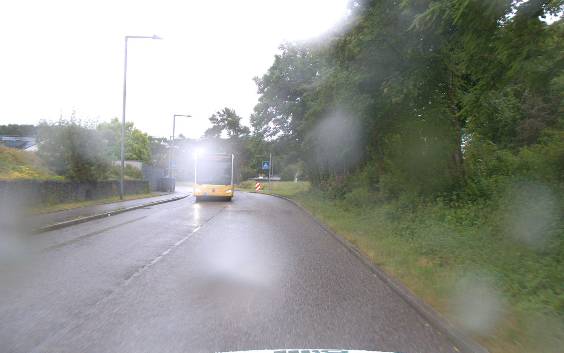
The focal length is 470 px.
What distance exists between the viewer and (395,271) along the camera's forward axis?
23.4ft

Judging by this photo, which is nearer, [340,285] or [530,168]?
[340,285]

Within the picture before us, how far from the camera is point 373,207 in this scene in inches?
713

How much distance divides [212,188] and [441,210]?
20947mm

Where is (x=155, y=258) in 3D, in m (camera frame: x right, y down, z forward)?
(-2.43, 1.49, 8.81)

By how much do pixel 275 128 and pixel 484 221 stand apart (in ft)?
86.6

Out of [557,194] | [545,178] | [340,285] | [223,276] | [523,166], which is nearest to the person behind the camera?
[340,285]

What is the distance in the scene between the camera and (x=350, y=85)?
13.8m

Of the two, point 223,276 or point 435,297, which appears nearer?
point 435,297

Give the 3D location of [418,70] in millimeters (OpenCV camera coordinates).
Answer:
(3385, -2530, 12201)

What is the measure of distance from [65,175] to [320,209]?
1143cm

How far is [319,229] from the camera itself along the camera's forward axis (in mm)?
14085

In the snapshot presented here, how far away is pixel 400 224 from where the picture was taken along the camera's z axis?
13587 millimetres

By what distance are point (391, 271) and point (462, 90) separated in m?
9.85

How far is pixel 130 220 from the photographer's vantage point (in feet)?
52.2

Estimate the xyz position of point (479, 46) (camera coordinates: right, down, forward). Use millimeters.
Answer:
(3880, -2440, 9545)

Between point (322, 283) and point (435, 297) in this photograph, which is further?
point (322, 283)

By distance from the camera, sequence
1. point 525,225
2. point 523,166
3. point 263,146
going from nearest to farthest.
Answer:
1. point 525,225
2. point 523,166
3. point 263,146

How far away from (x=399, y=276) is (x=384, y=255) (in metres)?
1.60

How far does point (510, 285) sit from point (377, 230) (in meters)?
5.25

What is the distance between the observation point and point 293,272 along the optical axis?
7.61m

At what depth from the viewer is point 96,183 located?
23.3 metres

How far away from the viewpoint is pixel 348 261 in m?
8.64
